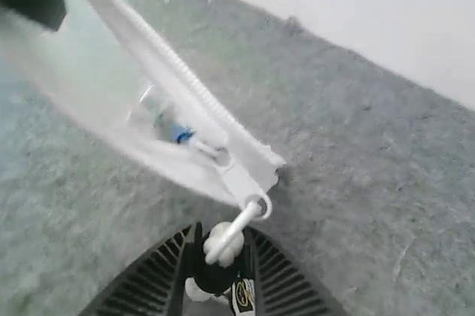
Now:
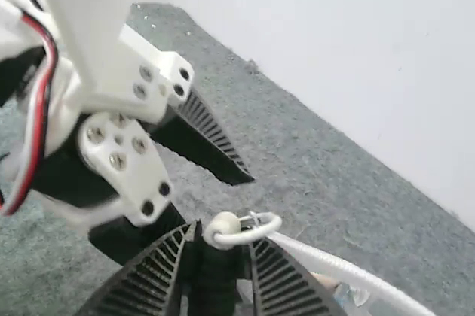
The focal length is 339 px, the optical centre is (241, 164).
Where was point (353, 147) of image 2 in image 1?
[452, 108]
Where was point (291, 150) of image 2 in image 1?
[365, 126]
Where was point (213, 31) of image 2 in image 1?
out of view
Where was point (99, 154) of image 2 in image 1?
moved
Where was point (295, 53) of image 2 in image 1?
out of view
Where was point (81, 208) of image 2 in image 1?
moved
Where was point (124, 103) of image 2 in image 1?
moved
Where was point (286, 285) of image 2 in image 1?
on the gripper
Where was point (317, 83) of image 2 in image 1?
[388, 27]
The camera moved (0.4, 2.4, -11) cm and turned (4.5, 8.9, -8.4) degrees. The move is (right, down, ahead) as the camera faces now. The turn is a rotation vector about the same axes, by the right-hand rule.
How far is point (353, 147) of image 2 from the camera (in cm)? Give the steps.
Match in image 1: (452, 108)
Lens distortion: small
Corrected for the turn = (452, 108) rotated by (-4.5, -8.9, 8.4) degrees = (387, 163)
Shift in x = 387 - 353 = 34 px
Pixels from centre = 387 - 241 = 146 px
Depth = (focal length * move right - pixels from centre * move ahead) / shift = (339 * 0.4 - 146 * (-11)) / 34 = (135.6 - (-1606)) / 34 = 1741.6 / 34 = 51.2 cm
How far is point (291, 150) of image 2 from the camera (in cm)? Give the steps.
Match in image 1: (365, 126)
Lens distortion: small
Corrected for the turn = (365, 126) rotated by (-4.5, -8.9, 8.4) degrees = (310, 168)
Shift in x = 310 - 291 = 19 px
Pixels from centre = 310 - 241 = 69 px
Depth = (focal length * move right - pixels from centre * move ahead) / shift = (339 * 0.4 - 69 * (-11)) / 19 = (135.6 - (-759)) / 19 = 894.6 / 19 = 47.1 cm
